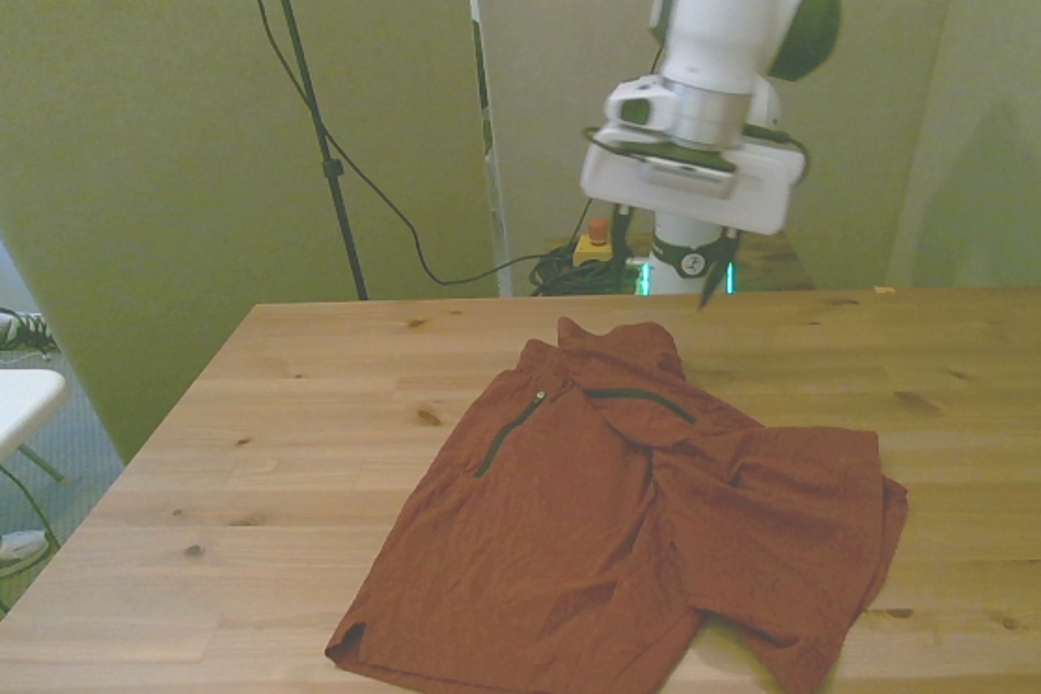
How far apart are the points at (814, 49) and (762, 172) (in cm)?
13.0
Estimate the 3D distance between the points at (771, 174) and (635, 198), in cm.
12.9
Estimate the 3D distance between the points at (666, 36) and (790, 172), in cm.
16.8
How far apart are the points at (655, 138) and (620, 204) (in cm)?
7.9
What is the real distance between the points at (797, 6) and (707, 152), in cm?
15.9
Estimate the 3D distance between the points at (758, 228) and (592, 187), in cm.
16.6
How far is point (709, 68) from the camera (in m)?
0.613
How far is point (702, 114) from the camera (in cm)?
62.9
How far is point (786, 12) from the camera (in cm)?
66.5
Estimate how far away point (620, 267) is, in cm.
75.1
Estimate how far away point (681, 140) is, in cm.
64.7
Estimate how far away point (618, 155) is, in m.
0.690
